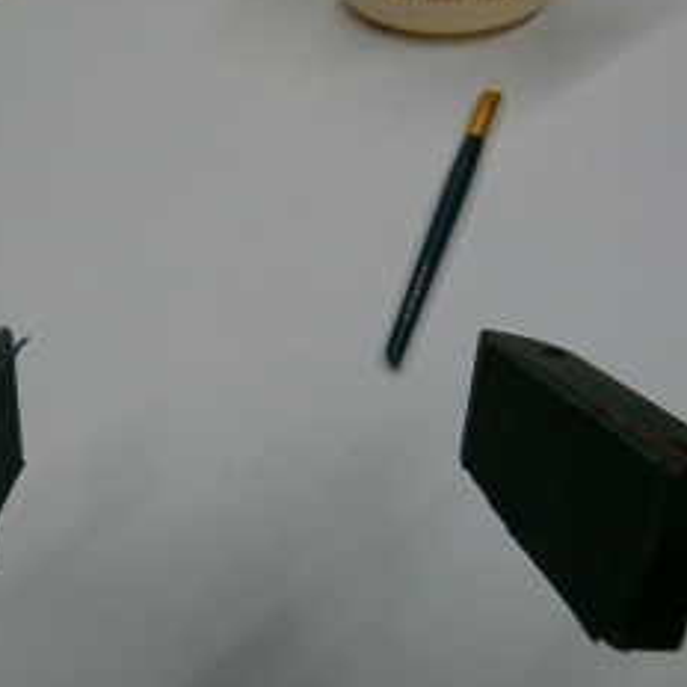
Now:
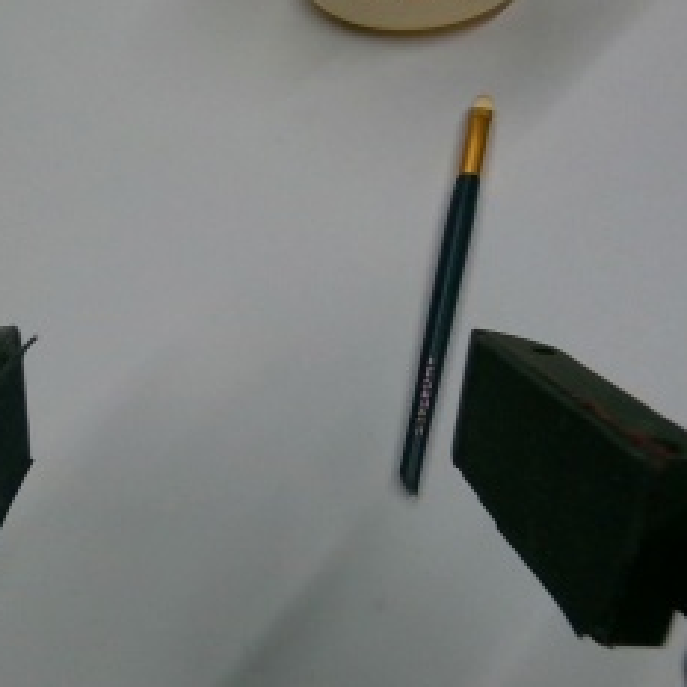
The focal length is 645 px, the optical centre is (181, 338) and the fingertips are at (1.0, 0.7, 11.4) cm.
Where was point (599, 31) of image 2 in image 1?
[607, 44]
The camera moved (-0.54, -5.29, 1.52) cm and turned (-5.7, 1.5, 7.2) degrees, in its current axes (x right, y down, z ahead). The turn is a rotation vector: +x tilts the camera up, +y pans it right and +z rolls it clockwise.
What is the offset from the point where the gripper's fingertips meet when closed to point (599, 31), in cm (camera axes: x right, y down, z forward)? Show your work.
Same point in image 1: (607, 44)
Lens distortion: small
With the camera's turn undone = (607, 44) rotated by (5.7, -1.5, -7.2) degrees = (561, -85)
Disparity in y = -85 - 31 = -116 px
Pixels from centre = -85 - 338 = -423 px
Depth = (focal length * move down - pixels from centre * move ahead) / disparity = (645 * (-5.29) - (-423) * 1.52) / (-116) = (-3412.05 - (-642.96)) / (-116) = -2769.09 / (-116) = 23.9 cm
Right of the camera: about 15.7 cm
Down from the camera: about -11.5 cm
From the fingertips = (right, down, depth) - fingertips = (15.7, -11.5, 23.9) - (1.0, 0.7, 11.4) = (14.7, -12.2, 12.5) cm
Between the fingers? no
